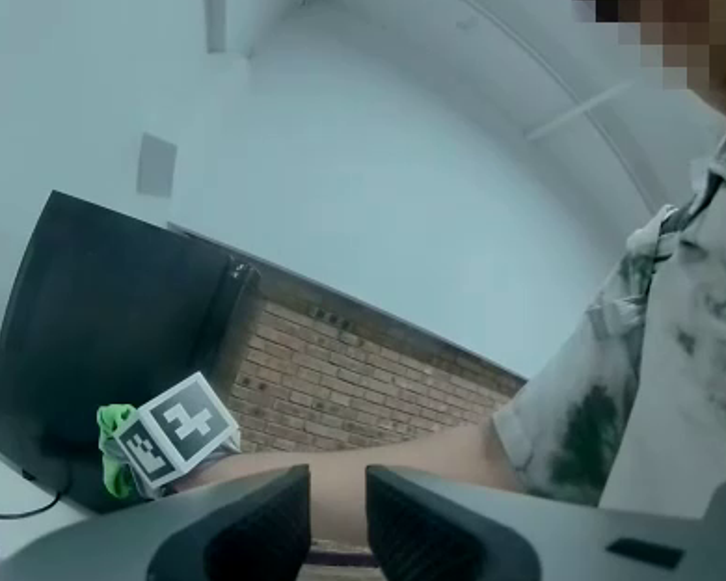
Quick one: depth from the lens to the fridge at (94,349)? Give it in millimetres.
Around 287 mm.
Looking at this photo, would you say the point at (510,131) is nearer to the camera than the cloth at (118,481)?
No.
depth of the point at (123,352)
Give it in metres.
Its depth is about 0.301 m.
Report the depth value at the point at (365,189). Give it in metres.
The camera is 1.291 m from the point at (365,189).
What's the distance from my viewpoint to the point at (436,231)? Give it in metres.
I'd estimate 1.419 m.
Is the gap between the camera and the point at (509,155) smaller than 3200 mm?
Yes.
